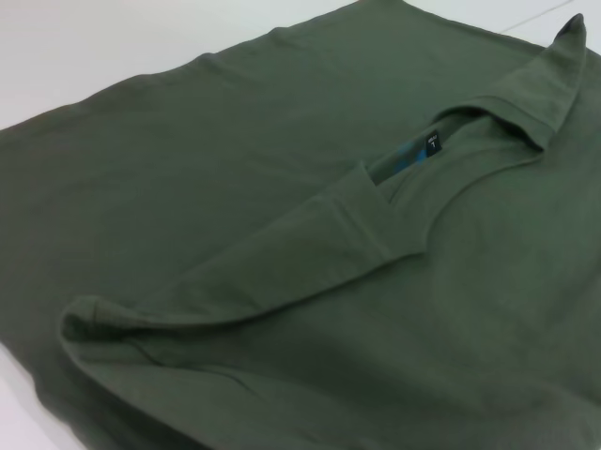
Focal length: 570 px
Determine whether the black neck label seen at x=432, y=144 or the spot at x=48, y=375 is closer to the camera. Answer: The spot at x=48, y=375
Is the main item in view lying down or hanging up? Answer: Lying down
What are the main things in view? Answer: A dark green garment and a white surface are in view.
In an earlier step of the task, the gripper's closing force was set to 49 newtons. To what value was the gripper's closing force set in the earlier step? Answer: The gripper's closing force was set to 49 newtons.
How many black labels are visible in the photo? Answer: One black label
